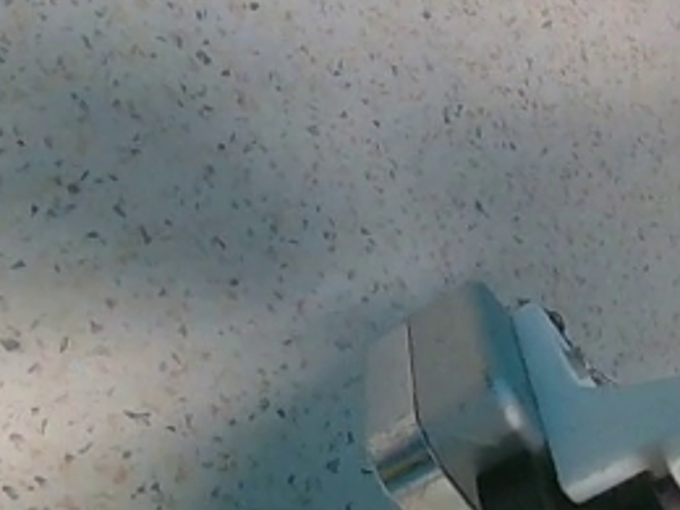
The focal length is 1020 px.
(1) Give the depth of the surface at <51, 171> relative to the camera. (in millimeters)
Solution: about 232 mm
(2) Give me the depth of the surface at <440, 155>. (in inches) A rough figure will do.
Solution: about 13 in
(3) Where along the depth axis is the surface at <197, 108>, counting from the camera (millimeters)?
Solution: about 266 mm
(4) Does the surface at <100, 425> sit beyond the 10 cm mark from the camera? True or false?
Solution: true
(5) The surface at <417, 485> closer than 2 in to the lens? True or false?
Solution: false
